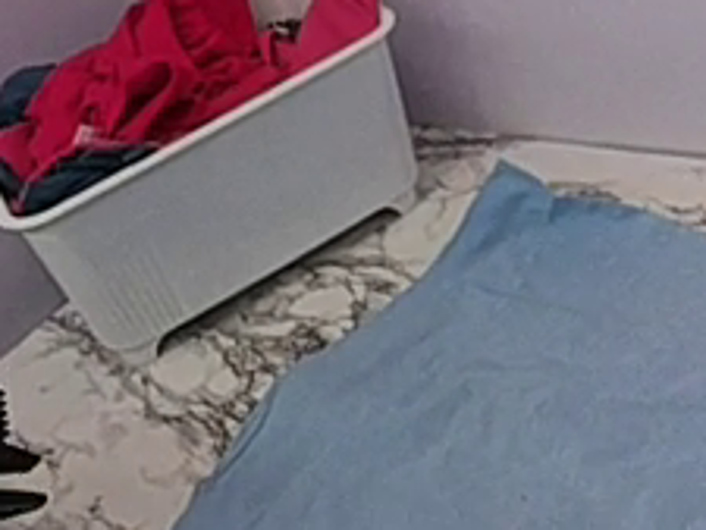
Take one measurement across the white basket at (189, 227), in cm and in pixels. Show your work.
True size: about 30.6 cm
Opposite edges: (43, 262), (406, 130)
Size in the image = sqrt((406 - 43)^2 + (262 - 130)^2) = 386 px
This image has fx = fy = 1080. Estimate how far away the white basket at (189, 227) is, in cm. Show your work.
Distance = focal length * true size / size in the image = 1080 * 30.6 / 386 = 85.6 cm
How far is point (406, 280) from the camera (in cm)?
83.4
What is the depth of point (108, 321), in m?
0.832
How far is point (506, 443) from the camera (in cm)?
64.9
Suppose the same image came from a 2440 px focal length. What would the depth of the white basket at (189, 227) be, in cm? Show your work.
Distance = focal length * true size / size in the image = 2440 * 30.6 / 386 = 193.4 cm
